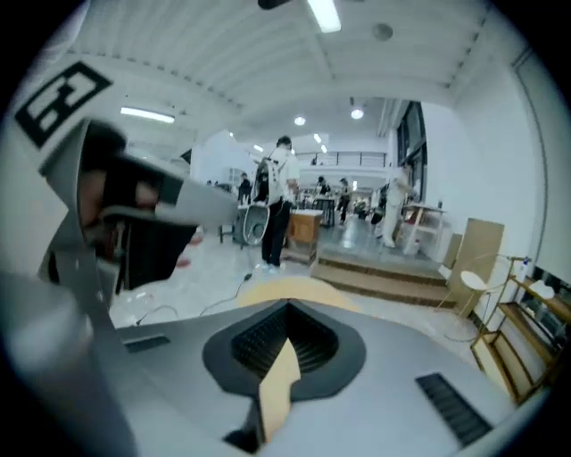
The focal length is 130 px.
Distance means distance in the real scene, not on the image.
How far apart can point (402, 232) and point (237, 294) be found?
2.853m

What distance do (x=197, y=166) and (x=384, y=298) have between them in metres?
4.643

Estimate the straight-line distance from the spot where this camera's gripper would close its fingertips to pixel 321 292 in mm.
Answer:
632

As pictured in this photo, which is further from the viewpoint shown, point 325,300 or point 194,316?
point 194,316

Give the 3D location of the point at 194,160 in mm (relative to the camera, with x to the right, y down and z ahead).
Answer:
(-2591, -1980, 3047)

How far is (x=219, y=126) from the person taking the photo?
2512 millimetres

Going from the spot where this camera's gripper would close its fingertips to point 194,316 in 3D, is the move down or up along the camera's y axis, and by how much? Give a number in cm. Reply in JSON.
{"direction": "down", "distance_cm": 63.2}

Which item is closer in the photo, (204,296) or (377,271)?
(204,296)

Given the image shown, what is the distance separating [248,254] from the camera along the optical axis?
2156mm

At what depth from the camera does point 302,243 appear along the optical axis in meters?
2.131

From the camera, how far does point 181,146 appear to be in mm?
3233

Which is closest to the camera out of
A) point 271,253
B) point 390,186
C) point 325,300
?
point 325,300

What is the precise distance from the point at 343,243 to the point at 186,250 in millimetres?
2769

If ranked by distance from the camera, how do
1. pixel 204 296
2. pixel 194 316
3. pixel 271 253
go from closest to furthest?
pixel 194 316 < pixel 204 296 < pixel 271 253

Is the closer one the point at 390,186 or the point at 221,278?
the point at 221,278

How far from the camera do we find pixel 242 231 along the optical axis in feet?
7.439

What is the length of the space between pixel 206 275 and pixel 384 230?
2863 mm

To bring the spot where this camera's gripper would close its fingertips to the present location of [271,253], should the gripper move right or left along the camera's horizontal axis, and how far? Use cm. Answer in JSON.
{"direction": "left", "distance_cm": 20.5}

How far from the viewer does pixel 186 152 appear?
349.9 centimetres

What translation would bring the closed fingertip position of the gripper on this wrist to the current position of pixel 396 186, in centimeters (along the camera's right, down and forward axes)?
(187.3, -81.8, 178.1)

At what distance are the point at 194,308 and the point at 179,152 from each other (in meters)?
5.135

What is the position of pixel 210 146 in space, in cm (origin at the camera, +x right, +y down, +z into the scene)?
(-232.6, -252.2, 329.6)

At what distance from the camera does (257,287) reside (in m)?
0.660

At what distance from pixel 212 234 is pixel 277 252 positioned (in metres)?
2.325

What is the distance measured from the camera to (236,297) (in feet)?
3.818

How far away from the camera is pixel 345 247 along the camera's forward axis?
1.943 meters

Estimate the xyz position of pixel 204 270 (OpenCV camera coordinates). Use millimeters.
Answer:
(-1076, 511, 1540)
